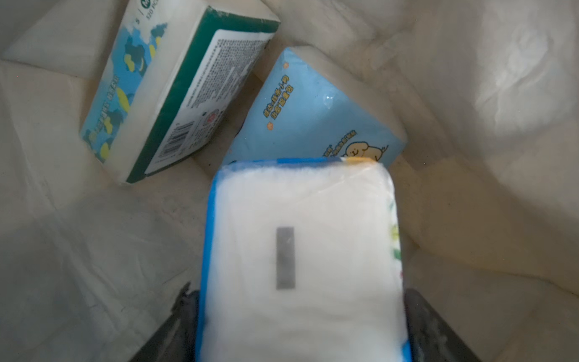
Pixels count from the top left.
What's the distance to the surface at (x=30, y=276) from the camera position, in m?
It's roughly 0.153 metres from the lens.
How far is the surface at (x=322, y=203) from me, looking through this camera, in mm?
Its depth is about 89 millimetres.
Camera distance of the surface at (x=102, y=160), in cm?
Looks like 20.2 centimetres.
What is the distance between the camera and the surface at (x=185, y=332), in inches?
3.3 inches or so.
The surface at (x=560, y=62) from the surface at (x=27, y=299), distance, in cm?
My estimate is 23.8 centimetres.
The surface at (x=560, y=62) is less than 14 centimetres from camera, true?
Yes.
